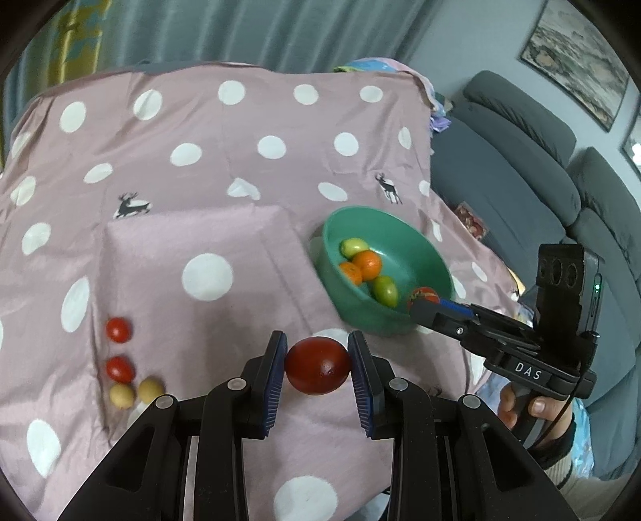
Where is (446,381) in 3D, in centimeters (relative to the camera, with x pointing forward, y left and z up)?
(30.9, -19.3, -16.2)

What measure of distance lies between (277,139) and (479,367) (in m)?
0.661

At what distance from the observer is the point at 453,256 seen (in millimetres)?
585

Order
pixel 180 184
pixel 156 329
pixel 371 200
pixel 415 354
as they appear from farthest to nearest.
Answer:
pixel 371 200 > pixel 180 184 > pixel 415 354 > pixel 156 329

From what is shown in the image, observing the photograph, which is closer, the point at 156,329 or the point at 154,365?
the point at 154,365

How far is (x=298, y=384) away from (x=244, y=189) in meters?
0.364

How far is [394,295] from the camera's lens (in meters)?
0.342

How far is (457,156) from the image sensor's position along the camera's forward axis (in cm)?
70.5

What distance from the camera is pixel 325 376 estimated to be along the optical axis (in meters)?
0.104

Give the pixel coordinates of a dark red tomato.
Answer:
(317, 367)

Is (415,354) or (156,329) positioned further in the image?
(415,354)

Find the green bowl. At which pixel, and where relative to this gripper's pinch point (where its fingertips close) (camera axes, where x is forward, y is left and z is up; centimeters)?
(425,245), offset (25.1, -17.9, 8.2)

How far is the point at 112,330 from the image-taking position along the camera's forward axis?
0.186 meters

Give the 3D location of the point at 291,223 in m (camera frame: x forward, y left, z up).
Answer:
(0.363, 0.040, 0.076)

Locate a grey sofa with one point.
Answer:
(521, 168)

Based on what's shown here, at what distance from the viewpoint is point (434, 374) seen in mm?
310

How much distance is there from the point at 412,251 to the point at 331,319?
0.692 feet

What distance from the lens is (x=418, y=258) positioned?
1.297 ft

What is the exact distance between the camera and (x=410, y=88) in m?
0.560

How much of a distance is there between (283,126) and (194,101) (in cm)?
23.3
